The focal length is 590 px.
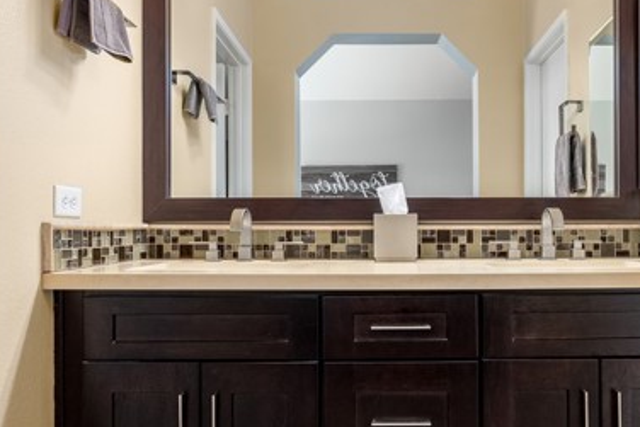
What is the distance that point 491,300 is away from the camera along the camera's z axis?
1.33 meters

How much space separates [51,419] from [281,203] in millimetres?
909

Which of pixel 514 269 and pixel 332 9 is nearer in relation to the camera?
pixel 514 269

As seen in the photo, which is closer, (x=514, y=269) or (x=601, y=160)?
(x=514, y=269)

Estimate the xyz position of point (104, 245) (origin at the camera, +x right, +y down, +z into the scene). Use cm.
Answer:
(-60, 10, 176)

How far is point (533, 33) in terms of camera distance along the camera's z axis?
1.95 meters

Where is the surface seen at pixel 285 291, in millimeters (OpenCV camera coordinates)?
(-77, 185, 1392)

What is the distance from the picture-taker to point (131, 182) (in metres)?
1.98

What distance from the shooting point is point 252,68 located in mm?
2053

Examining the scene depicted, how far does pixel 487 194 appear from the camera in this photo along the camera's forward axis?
1937mm

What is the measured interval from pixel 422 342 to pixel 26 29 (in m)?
1.15

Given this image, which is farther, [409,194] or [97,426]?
[409,194]

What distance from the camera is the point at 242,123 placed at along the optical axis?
2050mm

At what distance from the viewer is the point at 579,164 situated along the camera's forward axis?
6.26 feet

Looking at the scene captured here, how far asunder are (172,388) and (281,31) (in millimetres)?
1233

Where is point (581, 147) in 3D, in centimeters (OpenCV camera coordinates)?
(89, -23, 192)

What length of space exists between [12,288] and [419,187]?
1189mm

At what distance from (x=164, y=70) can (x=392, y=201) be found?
0.88m

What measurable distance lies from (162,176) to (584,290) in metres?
1.38

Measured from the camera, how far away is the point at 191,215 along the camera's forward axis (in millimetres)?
2021

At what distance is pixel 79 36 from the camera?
5.16 ft
